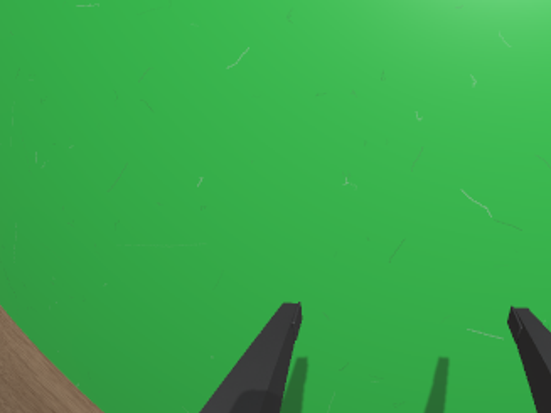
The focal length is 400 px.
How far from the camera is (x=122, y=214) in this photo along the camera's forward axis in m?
0.297

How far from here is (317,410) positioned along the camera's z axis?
0.281 meters

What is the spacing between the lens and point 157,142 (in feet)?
0.891

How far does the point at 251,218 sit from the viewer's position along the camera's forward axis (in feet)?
0.854

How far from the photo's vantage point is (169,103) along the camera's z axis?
262 mm

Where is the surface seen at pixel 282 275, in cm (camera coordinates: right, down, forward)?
(0.4, 4.5, 26.2)

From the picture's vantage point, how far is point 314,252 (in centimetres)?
25.1

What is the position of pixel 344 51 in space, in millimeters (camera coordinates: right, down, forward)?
(36, -90, 218)

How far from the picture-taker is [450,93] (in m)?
0.202

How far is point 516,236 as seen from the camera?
20.5 centimetres

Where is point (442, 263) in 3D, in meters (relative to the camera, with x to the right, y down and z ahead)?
(0.100, 0.034, 0.225)

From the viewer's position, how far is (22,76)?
0.308 m
